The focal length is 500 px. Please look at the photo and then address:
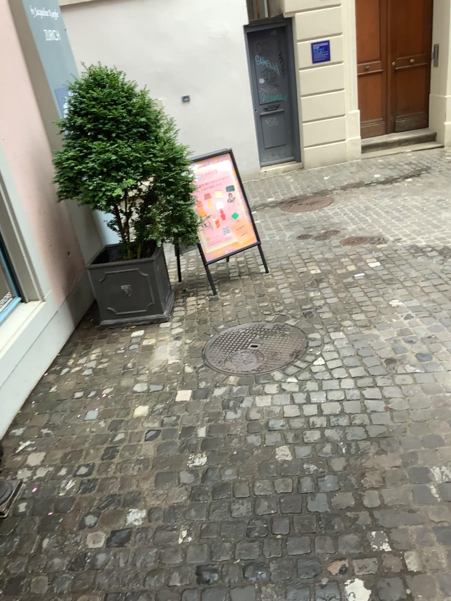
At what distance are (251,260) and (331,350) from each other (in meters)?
1.88

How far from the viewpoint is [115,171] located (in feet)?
11.7

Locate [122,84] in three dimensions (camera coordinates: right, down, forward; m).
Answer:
(-0.73, -1.49, 3.56)

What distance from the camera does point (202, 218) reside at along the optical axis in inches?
170

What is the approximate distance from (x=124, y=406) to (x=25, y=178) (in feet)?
5.72

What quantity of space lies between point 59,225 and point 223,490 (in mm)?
2542

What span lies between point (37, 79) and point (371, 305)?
9.82ft

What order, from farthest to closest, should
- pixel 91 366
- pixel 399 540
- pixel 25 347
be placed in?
1. pixel 91 366
2. pixel 25 347
3. pixel 399 540

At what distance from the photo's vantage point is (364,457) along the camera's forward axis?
7.64 feet

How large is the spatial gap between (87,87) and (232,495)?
114 inches

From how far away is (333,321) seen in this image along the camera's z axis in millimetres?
3525

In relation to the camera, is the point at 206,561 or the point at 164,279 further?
the point at 164,279

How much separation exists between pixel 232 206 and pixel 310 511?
289cm

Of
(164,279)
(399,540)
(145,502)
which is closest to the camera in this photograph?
(399,540)

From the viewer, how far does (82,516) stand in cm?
227

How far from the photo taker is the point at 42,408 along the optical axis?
3080 millimetres

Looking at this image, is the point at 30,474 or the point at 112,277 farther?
the point at 112,277

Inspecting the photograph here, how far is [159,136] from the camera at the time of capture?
11.8 ft

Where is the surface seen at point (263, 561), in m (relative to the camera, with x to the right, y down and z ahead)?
(0.15, 1.04, 1.94)

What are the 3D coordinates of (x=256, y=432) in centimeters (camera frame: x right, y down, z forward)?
(16, 72, 260)

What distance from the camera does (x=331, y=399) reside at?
2.74 meters

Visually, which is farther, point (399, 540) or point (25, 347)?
point (25, 347)

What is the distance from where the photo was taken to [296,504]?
84.8 inches
